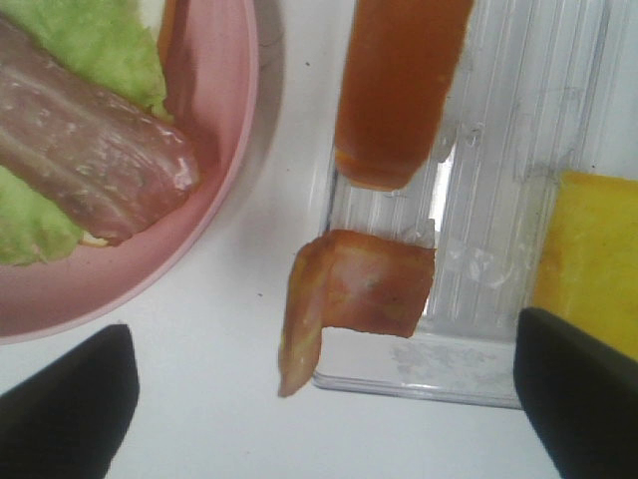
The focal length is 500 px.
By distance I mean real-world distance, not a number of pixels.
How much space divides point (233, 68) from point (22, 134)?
3.12 inches

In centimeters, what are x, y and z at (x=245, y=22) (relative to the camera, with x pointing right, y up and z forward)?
(-2.7, 7.2, 18.2)

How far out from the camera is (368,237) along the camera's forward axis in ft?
0.73

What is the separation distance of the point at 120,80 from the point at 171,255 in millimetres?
66

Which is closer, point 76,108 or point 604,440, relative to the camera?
point 604,440

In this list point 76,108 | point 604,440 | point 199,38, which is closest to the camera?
point 604,440

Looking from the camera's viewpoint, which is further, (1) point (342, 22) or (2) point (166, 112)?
(1) point (342, 22)

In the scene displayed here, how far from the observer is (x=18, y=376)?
22.7 cm

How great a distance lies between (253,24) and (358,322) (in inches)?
5.09

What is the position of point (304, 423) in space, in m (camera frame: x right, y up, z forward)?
(-0.007, -0.097, 0.241)

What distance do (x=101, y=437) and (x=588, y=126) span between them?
236mm

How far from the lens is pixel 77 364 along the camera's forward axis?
0.10 metres

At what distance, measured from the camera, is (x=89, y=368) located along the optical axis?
3.85 inches

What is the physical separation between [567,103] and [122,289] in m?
0.21

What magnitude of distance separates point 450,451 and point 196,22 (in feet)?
0.76

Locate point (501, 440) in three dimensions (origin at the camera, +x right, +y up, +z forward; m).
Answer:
(0.091, -0.109, 0.252)

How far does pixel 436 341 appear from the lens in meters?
0.23

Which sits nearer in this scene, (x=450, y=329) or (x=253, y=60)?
(x=253, y=60)

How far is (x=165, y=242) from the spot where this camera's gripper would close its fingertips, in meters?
0.10

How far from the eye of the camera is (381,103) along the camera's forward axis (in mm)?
91

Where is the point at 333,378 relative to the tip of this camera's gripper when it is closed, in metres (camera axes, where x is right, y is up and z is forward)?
(0.006, -0.039, 0.102)

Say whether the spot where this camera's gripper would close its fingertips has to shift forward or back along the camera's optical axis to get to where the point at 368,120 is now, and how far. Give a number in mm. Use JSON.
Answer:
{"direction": "back", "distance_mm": 26}

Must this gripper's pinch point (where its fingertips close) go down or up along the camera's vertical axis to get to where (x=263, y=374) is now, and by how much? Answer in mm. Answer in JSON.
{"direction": "down", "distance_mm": 41}

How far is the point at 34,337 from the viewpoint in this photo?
0.614 feet

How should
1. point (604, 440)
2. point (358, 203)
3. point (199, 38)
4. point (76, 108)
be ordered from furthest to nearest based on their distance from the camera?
point (358, 203)
point (199, 38)
point (76, 108)
point (604, 440)

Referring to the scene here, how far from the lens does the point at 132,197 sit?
0.603 feet

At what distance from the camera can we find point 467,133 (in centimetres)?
23.4
